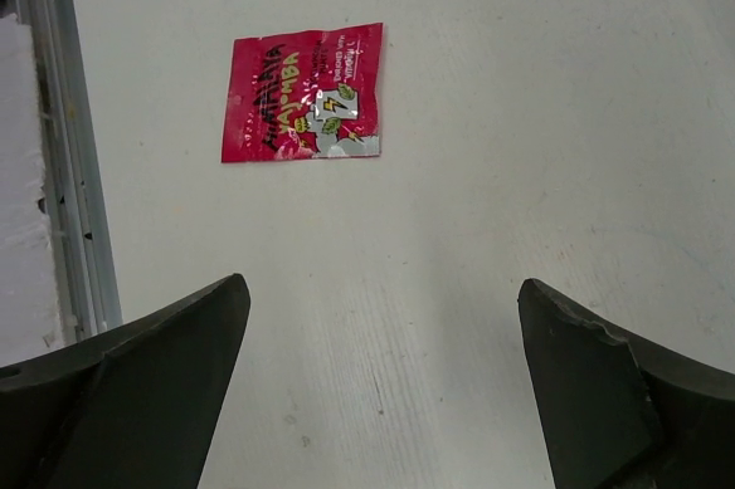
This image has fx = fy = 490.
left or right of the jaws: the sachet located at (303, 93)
Left

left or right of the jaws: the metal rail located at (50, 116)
Left

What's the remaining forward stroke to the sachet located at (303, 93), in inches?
7.4 in

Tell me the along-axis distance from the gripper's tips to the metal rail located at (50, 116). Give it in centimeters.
21.7 cm

